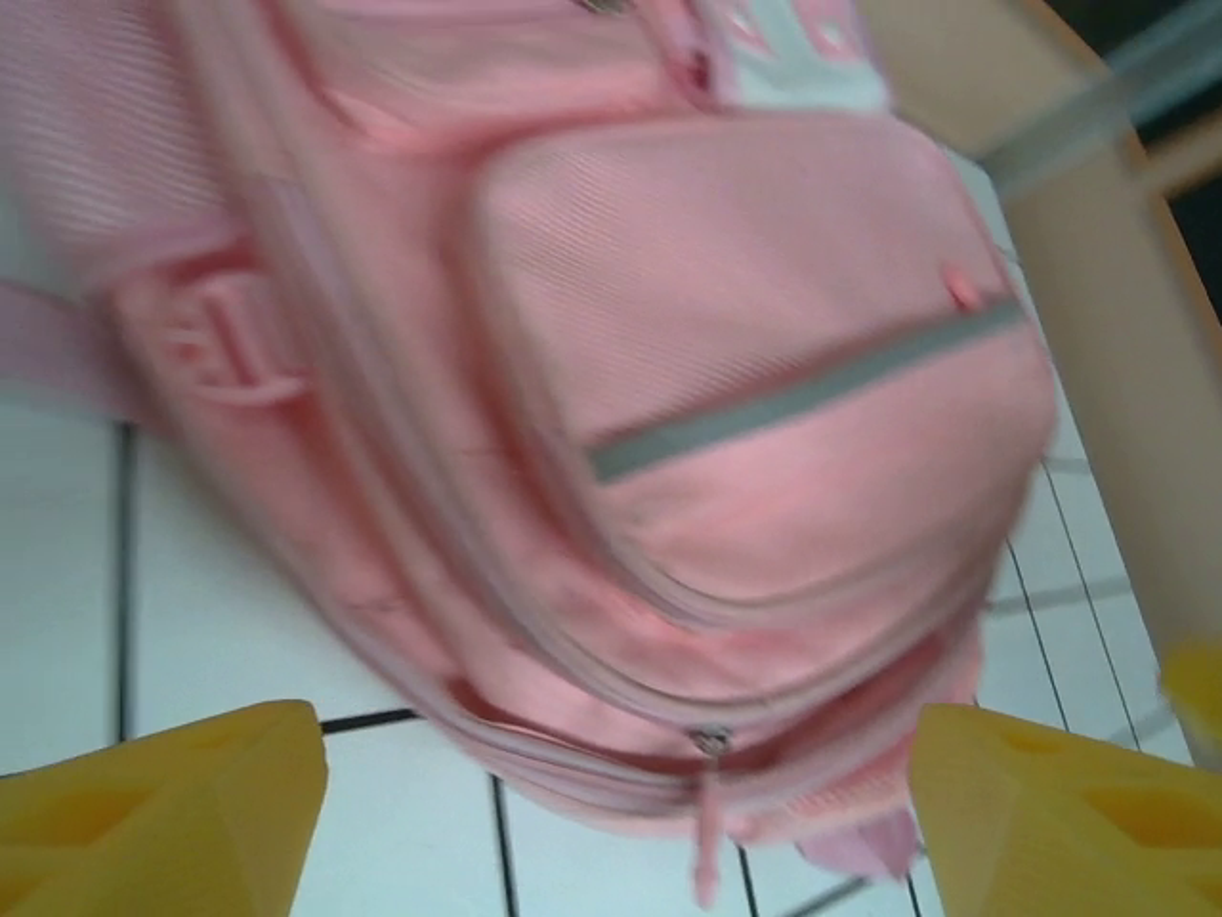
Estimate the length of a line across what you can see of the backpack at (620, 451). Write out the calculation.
Real size ≈ 26.6 cm
Edges: (191, 451), (1041, 451)
Size in pixels = 1041 - 191 = 850 px
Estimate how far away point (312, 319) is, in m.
0.181
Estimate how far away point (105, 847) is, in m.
0.060
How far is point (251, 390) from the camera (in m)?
0.185
